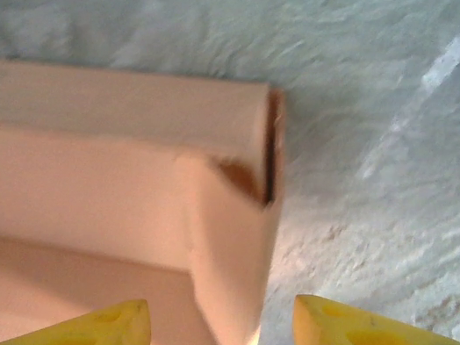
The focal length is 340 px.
How far forward is the box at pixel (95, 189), measured from the fingertips along where the gripper points in cm? Format: JSON

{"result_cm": 5.3}

how far left right up down to get on the box
Report lengths in cm. Format: JSON Use signs: + is right and down.

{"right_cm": -5.0, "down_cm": -1.2}

